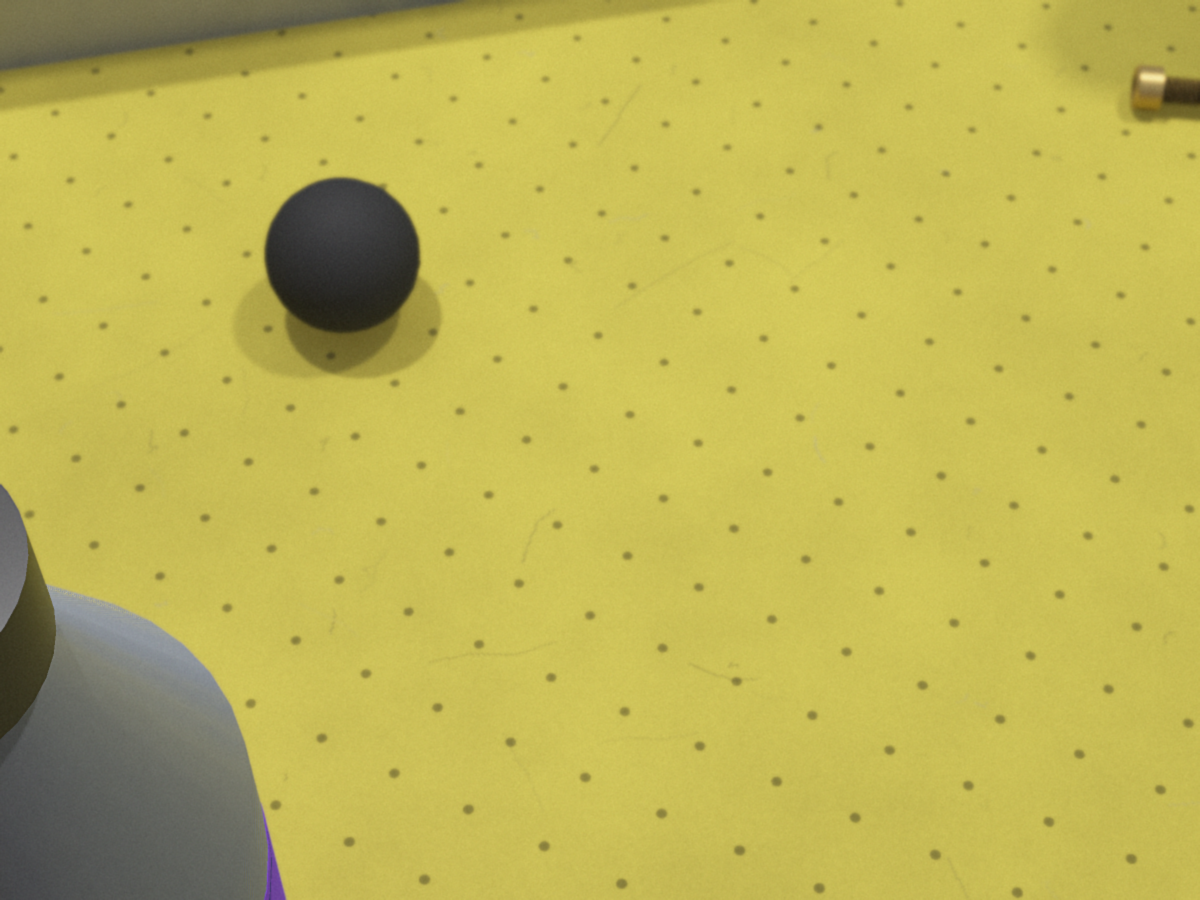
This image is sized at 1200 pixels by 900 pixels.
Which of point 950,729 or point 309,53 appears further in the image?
point 309,53

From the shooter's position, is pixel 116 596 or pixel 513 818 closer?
pixel 513 818

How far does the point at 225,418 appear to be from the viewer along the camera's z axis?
404 millimetres

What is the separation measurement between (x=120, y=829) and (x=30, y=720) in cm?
1.7

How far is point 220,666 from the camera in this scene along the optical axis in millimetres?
373

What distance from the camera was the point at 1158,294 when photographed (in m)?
0.42

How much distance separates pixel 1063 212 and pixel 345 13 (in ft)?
0.51

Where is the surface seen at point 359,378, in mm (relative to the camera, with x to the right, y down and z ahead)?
(-45, -13, 410)

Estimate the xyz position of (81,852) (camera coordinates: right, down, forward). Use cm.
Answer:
(-5.1, 3.9, 21.5)

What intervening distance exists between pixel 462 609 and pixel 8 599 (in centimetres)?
18.6

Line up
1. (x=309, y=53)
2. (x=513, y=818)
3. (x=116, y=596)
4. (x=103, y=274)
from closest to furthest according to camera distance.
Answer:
(x=513, y=818) → (x=116, y=596) → (x=103, y=274) → (x=309, y=53)

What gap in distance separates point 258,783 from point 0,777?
15.4cm

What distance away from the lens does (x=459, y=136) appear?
44.8 centimetres

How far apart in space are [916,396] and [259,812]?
7.73 inches

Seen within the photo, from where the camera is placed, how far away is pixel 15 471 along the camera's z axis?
39.7cm

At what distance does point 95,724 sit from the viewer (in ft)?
0.71

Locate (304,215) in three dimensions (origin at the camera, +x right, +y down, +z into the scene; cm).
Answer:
(-5.3, -4.2, 39.7)

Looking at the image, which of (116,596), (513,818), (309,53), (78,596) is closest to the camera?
(78,596)

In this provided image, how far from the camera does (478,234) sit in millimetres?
432

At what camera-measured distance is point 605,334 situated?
1.367 ft

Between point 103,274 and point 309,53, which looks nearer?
point 103,274

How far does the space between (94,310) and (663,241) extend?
11.1cm

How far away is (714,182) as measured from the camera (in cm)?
44.0
